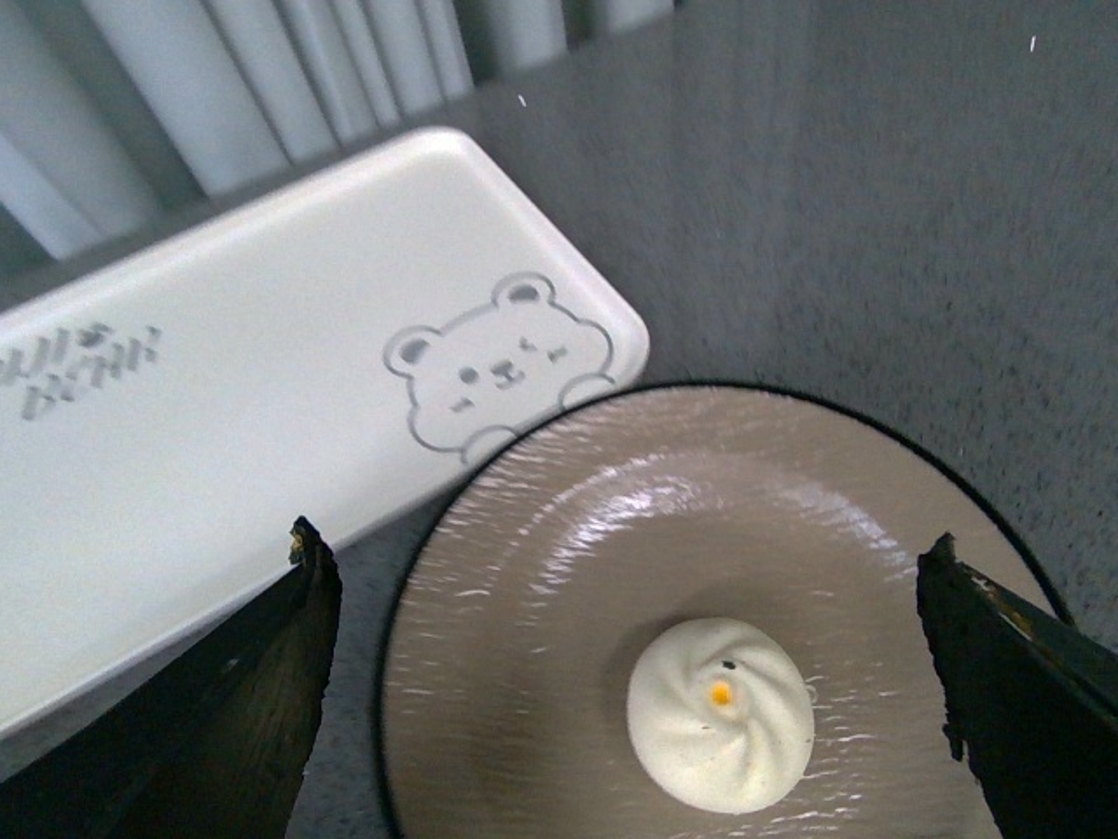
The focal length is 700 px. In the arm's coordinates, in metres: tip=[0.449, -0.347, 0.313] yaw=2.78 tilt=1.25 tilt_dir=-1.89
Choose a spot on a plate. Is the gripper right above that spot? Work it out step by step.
Plate: at (579, 579)
Going straight down, the gripper lands at: (645, 822)
Error right in the picture ≈ -0.018 m
Error up in the picture ≈ 0.080 m
Picture right, in the arm's axes = (cos(yaw), sin(yaw)) = (cos(2.78), sin(2.78)) = (-0.935, 0.354)
Picture up, in the arm's axes = (-sin(yaw), cos(yaw)) = (-0.354, -0.935)
Move = error right · picture right + error up · picture up = -0.018 · (-0.935, 0.354) + 0.080 · (-0.354, -0.935) = (-0.011, -0.081) m
Goal = tip + move = (0.449, -0.347) + (-0.011, -0.081) = (0.438, -0.428) m
Distance to move = √((-0.011)² + (-0.081)²) = 0.082 m
Lined up (within 0.02 m)? 0.082 ≥ 0.02, so no
